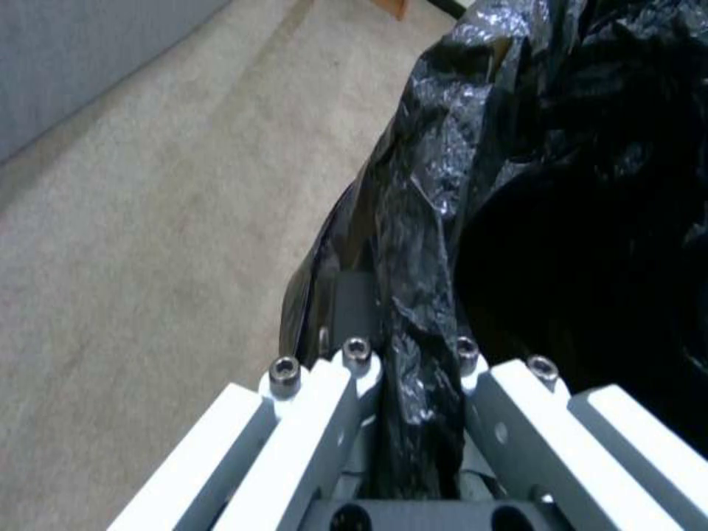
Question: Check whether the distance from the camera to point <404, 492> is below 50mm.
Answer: no

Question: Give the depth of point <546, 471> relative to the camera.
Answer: about 65mm

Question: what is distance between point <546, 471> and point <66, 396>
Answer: about 466mm

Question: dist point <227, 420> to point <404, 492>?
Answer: about 44mm

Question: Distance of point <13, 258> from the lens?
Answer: about 418mm

